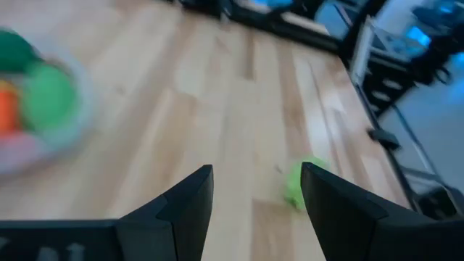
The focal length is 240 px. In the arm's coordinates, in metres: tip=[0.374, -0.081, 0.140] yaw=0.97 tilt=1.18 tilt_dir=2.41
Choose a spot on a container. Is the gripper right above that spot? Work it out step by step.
Container: at (36, 109)
Where the gripper would land: below the picture
Offset right in the picture ≈ -0.169 m
Offset up in the picture ≈ 0.102 m
Picture right, in the arm's axes = (cos(yaw), sin(yaw)) = (cos(0.97), sin(0.97)) = (0.565, 0.825)
Picture up, in the arm's axes = (-sin(yaw), cos(yaw)) = (-0.825, 0.565)
Move = offset right × picture right + offset up × picture up = -0.169 × (0.565, 0.825) + 0.102 × (-0.825, 0.565) = (-0.180, -0.082) m
New position = tip + move = (0.374, -0.081) + (-0.180, -0.082) = (0.194, -0.163) m
Distance to move = √((-0.180)² + (-0.082)²) = 0.198 m
Lined up (within 0.02 m)? 0.198 ≥ 0.02, so no
